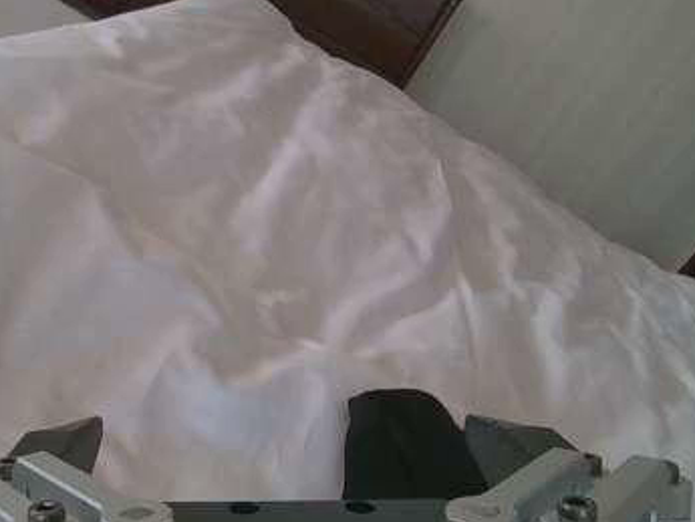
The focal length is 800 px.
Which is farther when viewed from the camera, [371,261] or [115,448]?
[371,261]

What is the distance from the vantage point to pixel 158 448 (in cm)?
34.4

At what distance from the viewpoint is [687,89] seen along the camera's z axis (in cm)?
352.3

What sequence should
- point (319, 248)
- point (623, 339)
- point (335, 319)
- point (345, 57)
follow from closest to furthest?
1. point (335, 319)
2. point (319, 248)
3. point (623, 339)
4. point (345, 57)

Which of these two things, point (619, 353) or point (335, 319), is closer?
point (335, 319)

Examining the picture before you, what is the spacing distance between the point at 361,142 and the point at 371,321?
1.501ft

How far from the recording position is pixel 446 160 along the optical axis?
1.281 m

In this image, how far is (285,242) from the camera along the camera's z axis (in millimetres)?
629

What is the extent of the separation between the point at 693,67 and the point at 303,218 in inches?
128.21

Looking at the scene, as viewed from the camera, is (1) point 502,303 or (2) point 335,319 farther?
(1) point 502,303

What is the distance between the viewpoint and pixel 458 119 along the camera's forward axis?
3.591m

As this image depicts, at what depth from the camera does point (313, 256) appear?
0.641m

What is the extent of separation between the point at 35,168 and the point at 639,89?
3468 mm

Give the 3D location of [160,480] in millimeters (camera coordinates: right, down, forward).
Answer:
(-80, 93, 332)

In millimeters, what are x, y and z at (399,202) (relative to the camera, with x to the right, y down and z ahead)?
(55, -64, 877)

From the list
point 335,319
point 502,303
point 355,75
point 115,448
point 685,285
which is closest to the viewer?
point 115,448

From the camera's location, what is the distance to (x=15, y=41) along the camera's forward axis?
24.09 inches

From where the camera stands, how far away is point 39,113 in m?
0.508

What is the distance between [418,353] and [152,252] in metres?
0.222

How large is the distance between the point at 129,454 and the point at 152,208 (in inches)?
9.46

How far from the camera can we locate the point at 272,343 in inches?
18.89

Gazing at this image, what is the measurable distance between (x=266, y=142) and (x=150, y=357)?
0.461 meters

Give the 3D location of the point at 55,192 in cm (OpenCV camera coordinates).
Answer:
(-16.4, -3.9, 43.1)
